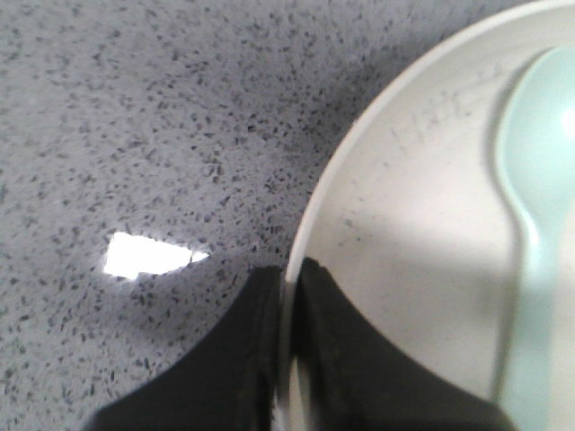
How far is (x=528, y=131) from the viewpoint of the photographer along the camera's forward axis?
0.149m

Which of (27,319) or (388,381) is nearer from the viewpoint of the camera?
(388,381)

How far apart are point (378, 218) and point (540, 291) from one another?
0.061m

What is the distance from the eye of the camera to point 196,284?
15.5 centimetres

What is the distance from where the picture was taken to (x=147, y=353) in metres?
0.156

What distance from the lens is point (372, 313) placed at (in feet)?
0.506

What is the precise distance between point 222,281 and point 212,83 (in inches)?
2.74

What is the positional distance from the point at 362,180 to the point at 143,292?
0.280 feet

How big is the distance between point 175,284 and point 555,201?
5.26 inches

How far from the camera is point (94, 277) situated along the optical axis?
155mm

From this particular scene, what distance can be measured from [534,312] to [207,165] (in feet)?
0.409

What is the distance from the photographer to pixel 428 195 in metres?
0.154

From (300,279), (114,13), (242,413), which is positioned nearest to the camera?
(242,413)

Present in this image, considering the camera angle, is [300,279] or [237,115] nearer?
[300,279]

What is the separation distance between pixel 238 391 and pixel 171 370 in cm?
1.4

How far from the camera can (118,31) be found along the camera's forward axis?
0.503 feet

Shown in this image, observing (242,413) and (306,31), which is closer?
(242,413)

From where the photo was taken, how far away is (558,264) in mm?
151

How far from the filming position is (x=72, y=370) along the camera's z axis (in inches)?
6.12

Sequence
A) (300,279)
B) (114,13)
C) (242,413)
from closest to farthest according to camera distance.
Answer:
(242,413) → (300,279) → (114,13)

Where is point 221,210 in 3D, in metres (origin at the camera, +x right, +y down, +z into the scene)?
(-0.024, 0.005, 0.155)

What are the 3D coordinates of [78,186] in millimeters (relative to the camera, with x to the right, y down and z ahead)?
(-73, -3, 154)

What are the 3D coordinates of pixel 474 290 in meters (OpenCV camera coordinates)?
(0.066, 0.034, 0.157)
